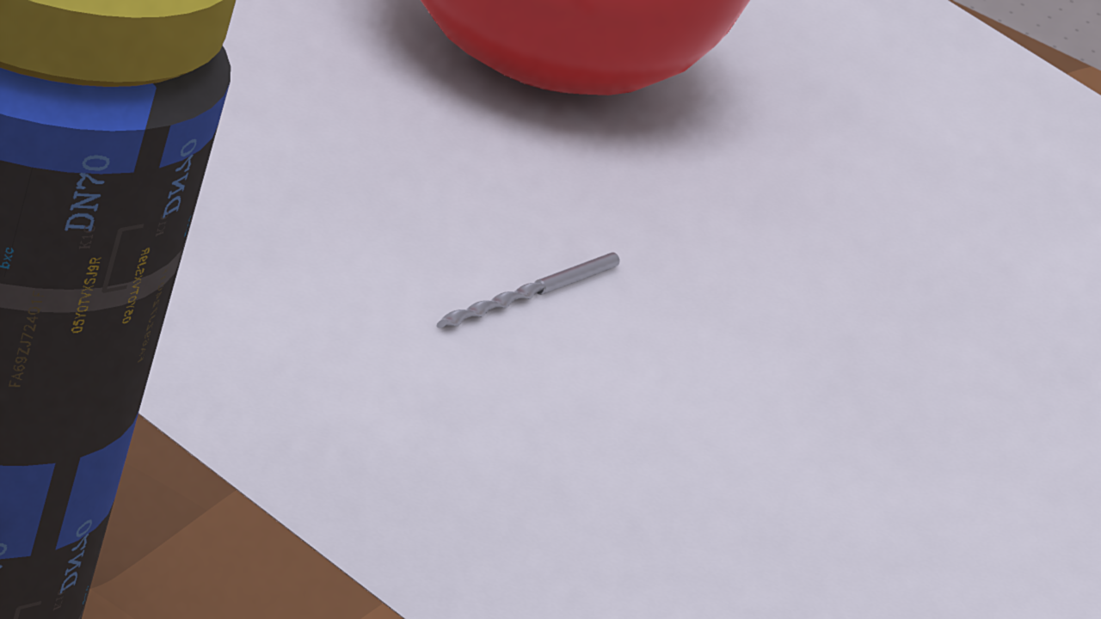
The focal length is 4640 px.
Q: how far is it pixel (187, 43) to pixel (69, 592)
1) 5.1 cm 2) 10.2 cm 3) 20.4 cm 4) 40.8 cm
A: 2)
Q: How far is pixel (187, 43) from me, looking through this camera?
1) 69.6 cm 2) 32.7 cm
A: 1)
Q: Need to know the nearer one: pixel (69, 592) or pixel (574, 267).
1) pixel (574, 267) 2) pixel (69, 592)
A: 2)
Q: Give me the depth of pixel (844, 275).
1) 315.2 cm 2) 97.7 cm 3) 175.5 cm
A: 2)
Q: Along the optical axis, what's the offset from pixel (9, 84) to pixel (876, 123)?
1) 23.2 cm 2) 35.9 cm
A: 2)
